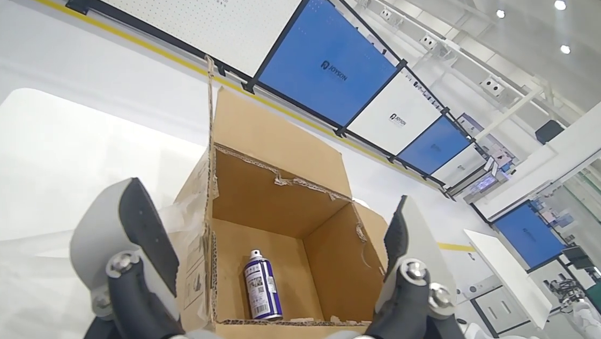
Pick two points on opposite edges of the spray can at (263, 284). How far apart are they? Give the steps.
Real size ≈ 4.4 cm
Edge pixels: (246, 288), (274, 282)
Size in the image = √((274 - 246)² + (288 - 282)²) = 29 px
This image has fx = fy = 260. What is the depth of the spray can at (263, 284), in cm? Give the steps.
Depth = focal length · real size / size in the image = 260 · 4.4 / 29 = 39.4 cm
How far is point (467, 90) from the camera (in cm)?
613.4
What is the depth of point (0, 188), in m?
0.306
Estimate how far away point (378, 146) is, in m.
3.944
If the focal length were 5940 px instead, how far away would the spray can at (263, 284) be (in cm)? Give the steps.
Depth = focal length · real size / size in the image = 5940 · 4.4 / 29 = 901.2 cm
